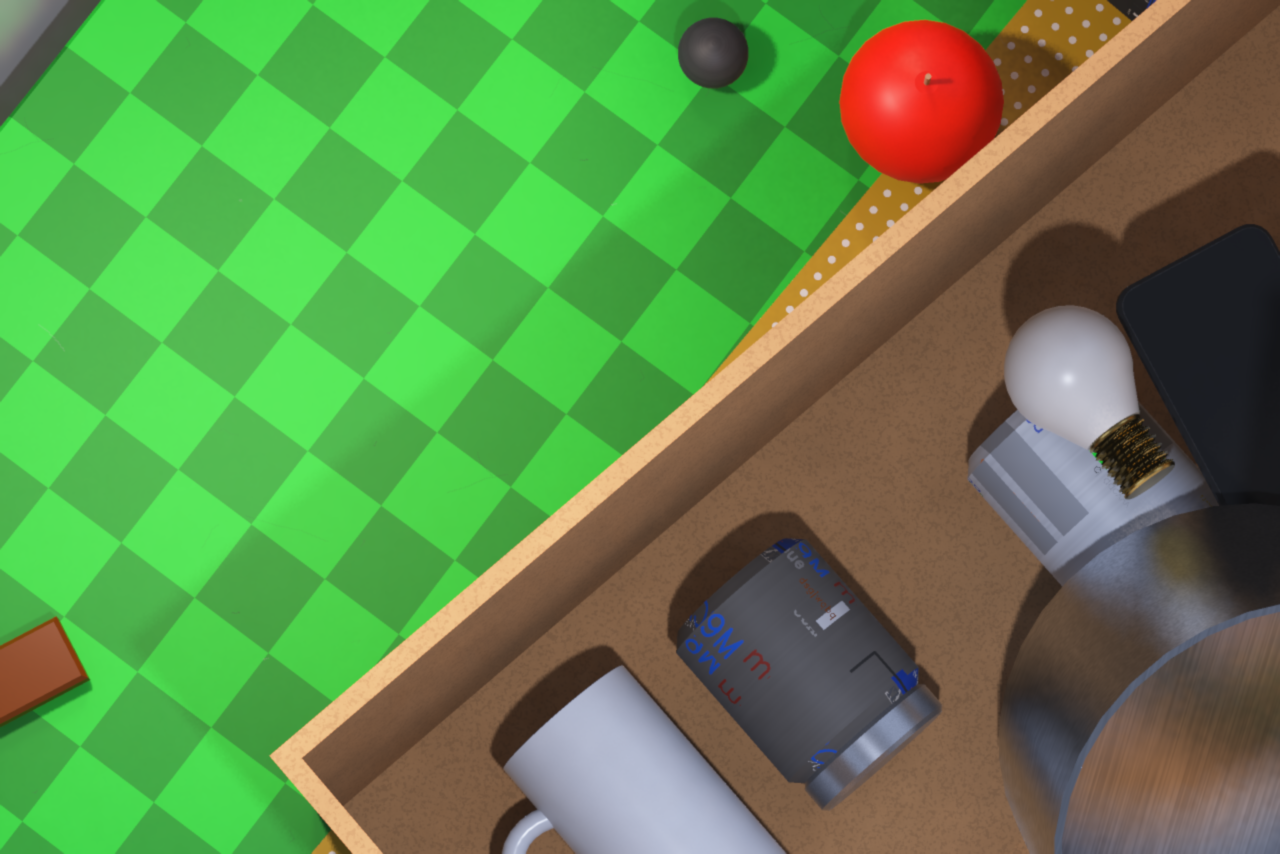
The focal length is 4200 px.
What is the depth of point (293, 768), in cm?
157.2
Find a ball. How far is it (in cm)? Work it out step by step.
Position in the image: (713, 53)
Edges: (678, 53), (748, 53)
Size in the image = 748 - 678 = 70 px
Physical size ≈ 3.0 cm
Distance = focal length × physical size / size in the image = 4200 × 3.0 / 70 = 180.0 cm
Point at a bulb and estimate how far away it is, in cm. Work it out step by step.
Position in the image: (1085, 392)
Edges: (1036, 425), (1134, 385)
Size in the image = √((1134 - 1036)² + (425 - 385)²) = 106 px
Physical size ≈ 4.3 cm
Distance = focal length × physical size / size in the image = 4200 × 4.3 / 106 = 170.4 cm
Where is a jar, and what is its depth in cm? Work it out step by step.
Position in the image: (807, 671)
Edges: (727, 581), (886, 762)
Size in the image = √((886 - 727)² + (762 - 581)²) = 241 px
Physical size ≈ 9.9 cm
Distance = focal length × physical size / size in the image = 4200 × 9.9 / 241 = 172.5 cm
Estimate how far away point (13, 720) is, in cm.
179.6
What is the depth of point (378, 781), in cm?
178.8
